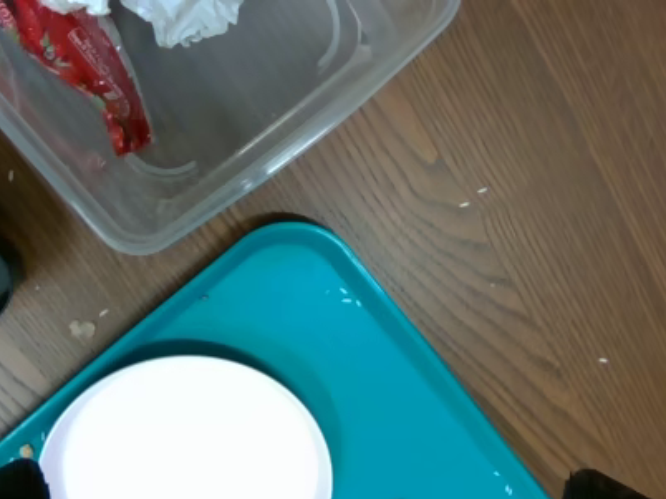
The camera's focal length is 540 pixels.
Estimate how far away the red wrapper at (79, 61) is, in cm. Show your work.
Physical size ≈ 3.2 cm
Edge pixels: (62, 78), (109, 36)
Size in the image = √((109 − 62)² + (78 − 36)²) = 63 px
Depth = focal length × physical size / size in the image = 540 × 3.2 / 63 = 27.4 cm
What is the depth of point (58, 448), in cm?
33.1
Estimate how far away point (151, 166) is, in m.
0.312
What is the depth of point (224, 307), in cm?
34.0
